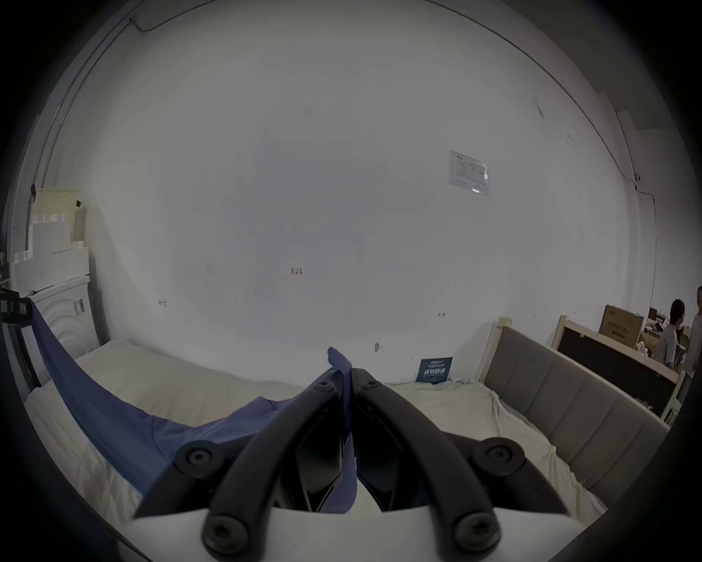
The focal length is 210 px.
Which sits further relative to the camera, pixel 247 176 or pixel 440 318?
pixel 440 318

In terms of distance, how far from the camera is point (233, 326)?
74.5cm

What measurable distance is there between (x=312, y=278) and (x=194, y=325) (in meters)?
0.574

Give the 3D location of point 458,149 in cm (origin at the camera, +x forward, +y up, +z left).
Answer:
(71.5, 58.0, -46.7)

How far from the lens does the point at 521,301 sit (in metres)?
0.893

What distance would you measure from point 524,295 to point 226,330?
1.480m

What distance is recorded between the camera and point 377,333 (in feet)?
2.686

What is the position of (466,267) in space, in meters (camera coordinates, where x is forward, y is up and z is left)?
(0.813, 0.061, -0.496)

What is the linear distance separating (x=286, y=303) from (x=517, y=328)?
1.216m

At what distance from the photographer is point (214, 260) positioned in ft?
2.271

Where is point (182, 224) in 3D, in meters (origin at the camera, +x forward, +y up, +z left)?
(0.645, 0.235, 0.690)

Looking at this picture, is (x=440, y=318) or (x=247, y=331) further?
(x=440, y=318)

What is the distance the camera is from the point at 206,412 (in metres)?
0.494

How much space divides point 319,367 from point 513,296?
101.9cm

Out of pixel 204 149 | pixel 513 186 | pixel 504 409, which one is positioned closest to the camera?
pixel 504 409

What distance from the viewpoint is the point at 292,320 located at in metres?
0.769

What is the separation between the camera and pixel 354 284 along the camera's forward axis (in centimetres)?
77.1

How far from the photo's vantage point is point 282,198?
2.240ft

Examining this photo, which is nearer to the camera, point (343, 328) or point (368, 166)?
point (368, 166)

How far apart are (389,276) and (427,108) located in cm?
77.2

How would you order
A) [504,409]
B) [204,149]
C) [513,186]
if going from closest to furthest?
1. [504,409]
2. [204,149]
3. [513,186]

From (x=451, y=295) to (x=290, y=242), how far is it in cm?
68.7

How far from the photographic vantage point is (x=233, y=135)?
0.608 meters
